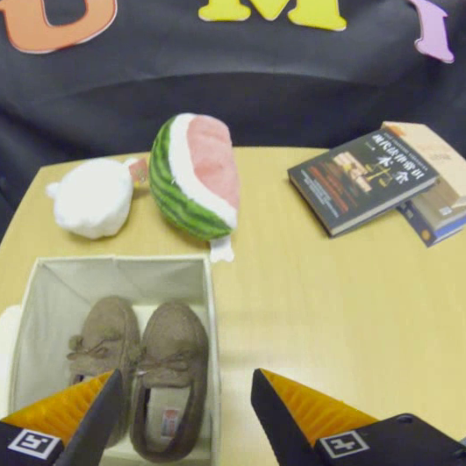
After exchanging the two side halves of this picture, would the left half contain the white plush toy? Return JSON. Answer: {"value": "no"}
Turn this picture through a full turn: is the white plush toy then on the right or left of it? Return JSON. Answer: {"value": "left"}
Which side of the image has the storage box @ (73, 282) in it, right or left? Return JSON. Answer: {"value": "left"}
